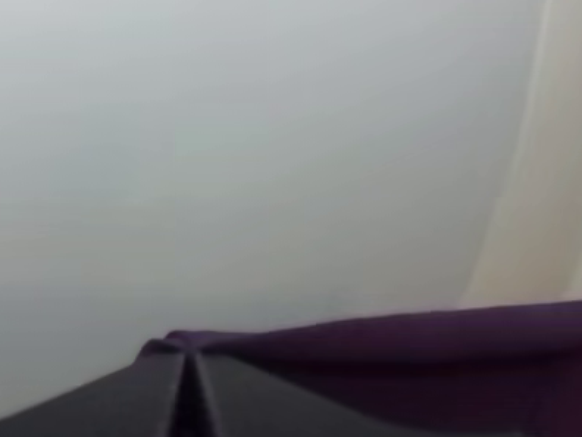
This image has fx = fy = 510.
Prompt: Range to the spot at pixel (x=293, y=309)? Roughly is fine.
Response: 88 centimetres, roughly.

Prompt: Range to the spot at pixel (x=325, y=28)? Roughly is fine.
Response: 71 centimetres, roughly.

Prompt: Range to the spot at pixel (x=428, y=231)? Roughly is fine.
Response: 102 centimetres, roughly.

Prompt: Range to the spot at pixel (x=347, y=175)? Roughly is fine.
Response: 84 centimetres, roughly.

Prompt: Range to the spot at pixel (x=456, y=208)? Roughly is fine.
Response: 105 centimetres, roughly.

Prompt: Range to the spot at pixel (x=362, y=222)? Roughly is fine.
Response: 90 centimetres, roughly.

